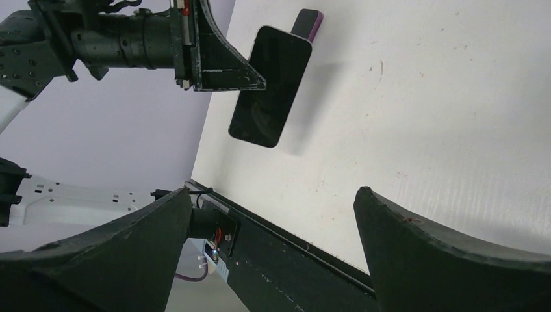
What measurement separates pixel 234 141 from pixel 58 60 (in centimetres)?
38.2

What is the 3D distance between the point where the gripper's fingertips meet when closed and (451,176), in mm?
179

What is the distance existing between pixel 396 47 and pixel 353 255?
9.47 inches

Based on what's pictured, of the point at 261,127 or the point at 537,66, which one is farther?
the point at 261,127

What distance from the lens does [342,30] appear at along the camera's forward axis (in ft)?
1.328

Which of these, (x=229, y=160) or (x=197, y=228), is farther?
(x=229, y=160)

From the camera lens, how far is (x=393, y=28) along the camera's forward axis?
12.91 inches

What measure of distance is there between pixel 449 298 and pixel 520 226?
0.183m

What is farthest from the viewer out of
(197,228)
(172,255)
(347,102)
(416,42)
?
(197,228)

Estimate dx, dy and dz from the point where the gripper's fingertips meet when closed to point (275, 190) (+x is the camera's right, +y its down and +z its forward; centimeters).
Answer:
(0.0, 3.5, 31.2)

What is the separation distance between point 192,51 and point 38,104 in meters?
0.619

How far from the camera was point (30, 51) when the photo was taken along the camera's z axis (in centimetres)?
27.2

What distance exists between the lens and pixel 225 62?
1.056 ft

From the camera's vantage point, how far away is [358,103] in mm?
349

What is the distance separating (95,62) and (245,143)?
12.65 inches

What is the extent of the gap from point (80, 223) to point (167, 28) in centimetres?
36.2

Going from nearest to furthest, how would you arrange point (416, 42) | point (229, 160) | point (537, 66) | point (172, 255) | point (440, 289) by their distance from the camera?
point (440, 289)
point (172, 255)
point (537, 66)
point (416, 42)
point (229, 160)

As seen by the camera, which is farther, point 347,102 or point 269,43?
point 347,102

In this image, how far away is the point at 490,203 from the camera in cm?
21.4

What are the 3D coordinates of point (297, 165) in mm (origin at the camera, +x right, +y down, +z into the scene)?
(33, 10, 427)

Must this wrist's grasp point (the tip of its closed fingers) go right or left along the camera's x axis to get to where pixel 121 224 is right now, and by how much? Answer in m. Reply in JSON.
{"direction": "left", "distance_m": 0.050}

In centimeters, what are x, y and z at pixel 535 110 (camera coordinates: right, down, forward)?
(19.0, -3.5, 20.4)

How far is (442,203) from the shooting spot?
243 mm

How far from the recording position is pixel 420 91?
0.928 feet

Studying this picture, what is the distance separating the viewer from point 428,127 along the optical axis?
0.268 metres

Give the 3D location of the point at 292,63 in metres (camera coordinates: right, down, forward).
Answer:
(0.020, -0.116, 0.342)

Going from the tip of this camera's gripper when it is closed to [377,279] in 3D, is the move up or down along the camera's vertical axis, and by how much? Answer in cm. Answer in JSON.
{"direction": "down", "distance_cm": 3.3}
